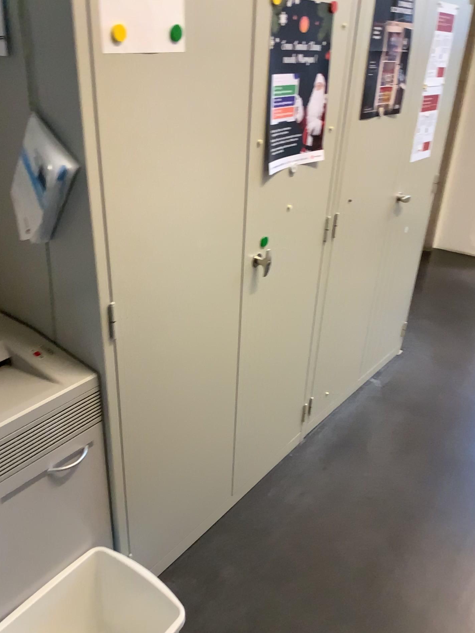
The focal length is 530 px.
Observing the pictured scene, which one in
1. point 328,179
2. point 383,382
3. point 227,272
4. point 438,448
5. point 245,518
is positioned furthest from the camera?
point 383,382

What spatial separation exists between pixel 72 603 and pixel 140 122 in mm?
1199

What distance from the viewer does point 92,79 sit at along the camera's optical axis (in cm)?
97

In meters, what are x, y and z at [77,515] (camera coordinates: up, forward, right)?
(-0.50, 1.33, -0.40)

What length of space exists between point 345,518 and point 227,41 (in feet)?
5.20

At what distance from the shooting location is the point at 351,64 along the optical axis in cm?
168

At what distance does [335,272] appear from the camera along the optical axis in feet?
6.82

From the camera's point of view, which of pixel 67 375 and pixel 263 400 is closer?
pixel 67 375

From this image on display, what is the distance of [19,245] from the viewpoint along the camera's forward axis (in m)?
1.30

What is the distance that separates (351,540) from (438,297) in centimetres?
235

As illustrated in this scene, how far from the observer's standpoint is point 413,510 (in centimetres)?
197

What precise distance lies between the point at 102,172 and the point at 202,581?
4.27ft

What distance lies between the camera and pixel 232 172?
1367 millimetres

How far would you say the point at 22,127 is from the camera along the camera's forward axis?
3.60 feet

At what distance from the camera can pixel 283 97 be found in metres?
1.41

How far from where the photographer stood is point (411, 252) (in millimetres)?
2578

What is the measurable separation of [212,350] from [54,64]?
850mm

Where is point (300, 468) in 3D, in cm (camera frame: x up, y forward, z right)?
(-61, 215, 25)

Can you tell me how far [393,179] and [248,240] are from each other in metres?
1.01

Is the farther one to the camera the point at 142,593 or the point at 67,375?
the point at 142,593

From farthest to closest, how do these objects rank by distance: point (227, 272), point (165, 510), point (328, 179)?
1. point (328, 179)
2. point (165, 510)
3. point (227, 272)

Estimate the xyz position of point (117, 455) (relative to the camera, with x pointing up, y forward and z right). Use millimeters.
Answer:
(-355, 1365, -306)

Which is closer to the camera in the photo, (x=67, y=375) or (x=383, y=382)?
(x=67, y=375)
